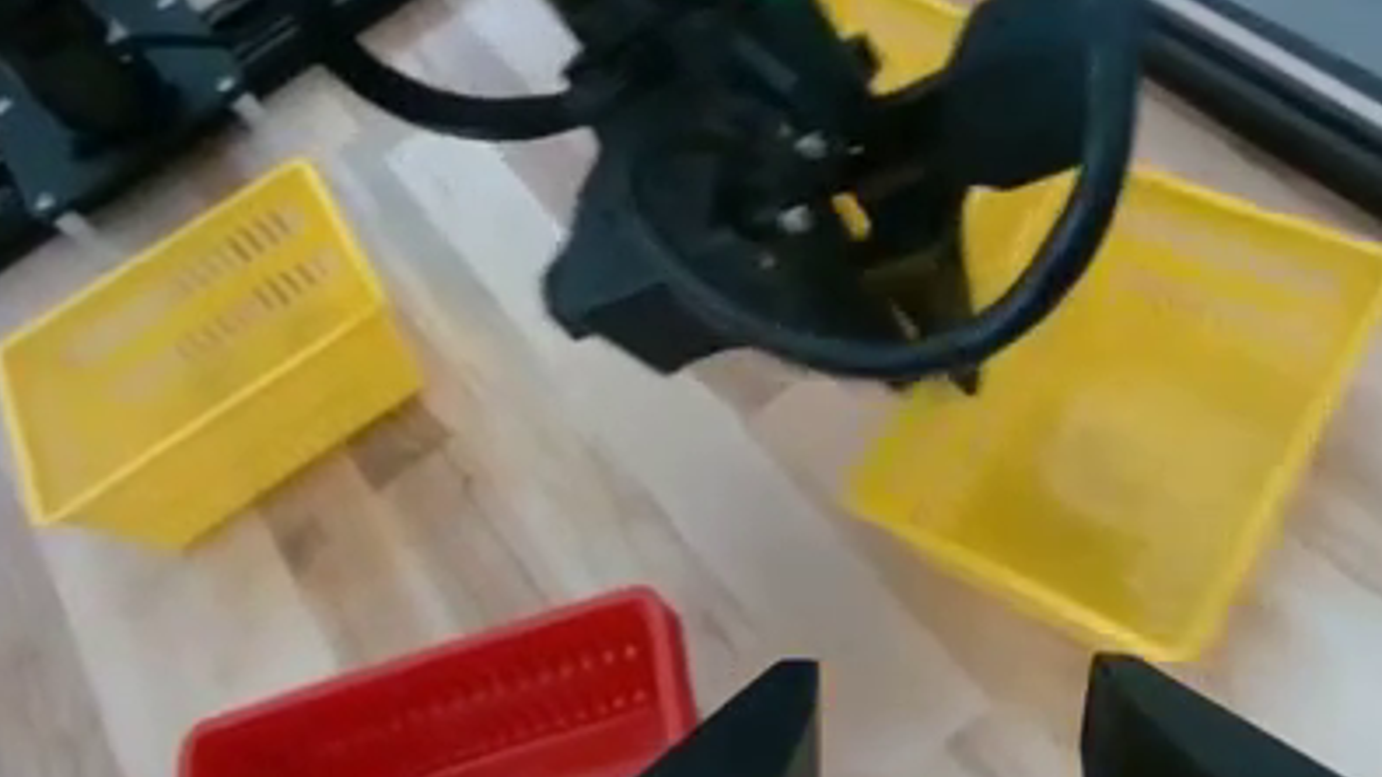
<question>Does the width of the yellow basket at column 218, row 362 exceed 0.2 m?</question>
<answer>no</answer>
